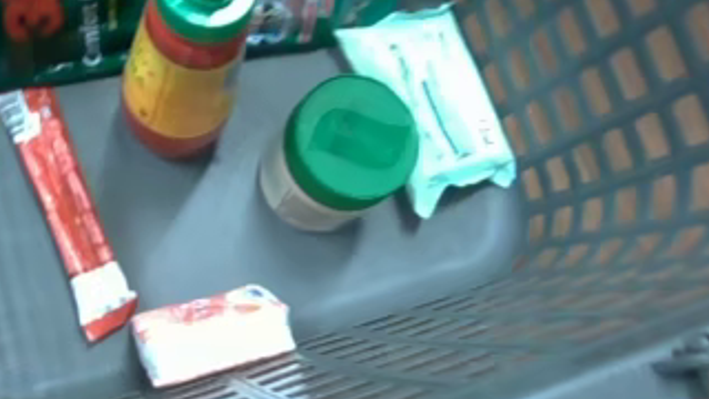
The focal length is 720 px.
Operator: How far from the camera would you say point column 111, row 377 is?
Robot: 36.7 centimetres
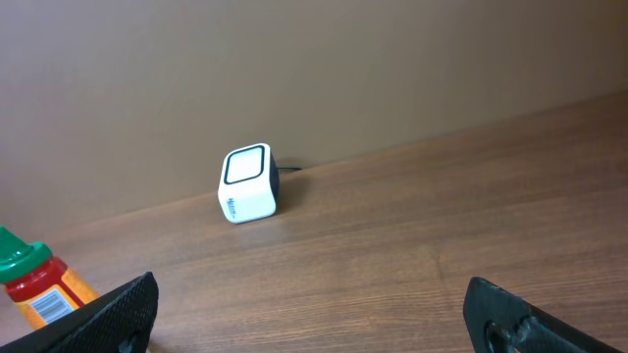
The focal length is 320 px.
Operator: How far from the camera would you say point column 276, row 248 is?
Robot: 43.8 centimetres
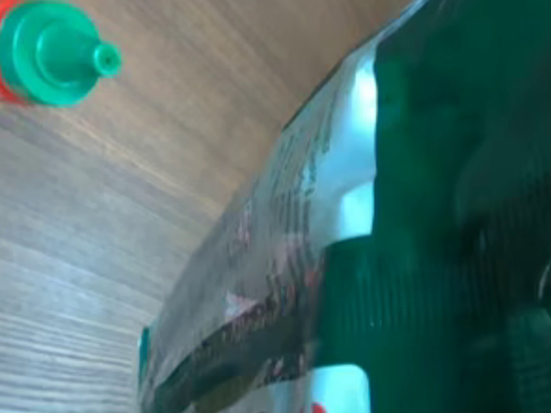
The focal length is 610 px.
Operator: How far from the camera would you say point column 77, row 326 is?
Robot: 45.6 centimetres
